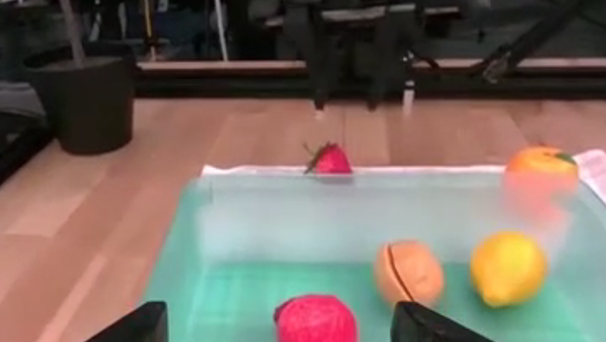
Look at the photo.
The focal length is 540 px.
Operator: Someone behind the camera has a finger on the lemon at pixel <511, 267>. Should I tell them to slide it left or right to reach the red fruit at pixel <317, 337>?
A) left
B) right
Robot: A)
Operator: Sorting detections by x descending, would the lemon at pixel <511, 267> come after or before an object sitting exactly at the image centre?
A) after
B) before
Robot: B)
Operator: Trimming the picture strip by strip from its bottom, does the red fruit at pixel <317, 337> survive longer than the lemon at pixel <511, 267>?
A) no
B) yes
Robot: A)
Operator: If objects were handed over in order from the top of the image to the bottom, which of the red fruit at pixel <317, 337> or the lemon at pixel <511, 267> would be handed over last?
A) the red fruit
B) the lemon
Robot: A)
